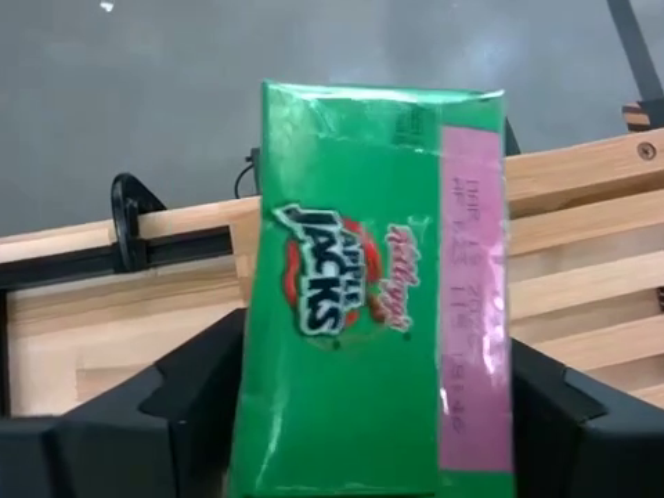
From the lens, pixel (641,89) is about 1429 mm away.
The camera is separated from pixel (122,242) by 326 mm.
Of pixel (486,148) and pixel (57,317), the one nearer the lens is pixel (486,148).
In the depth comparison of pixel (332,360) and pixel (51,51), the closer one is pixel (332,360).
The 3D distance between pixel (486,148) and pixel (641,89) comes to 1707 mm.
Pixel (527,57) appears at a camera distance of 1448 mm.
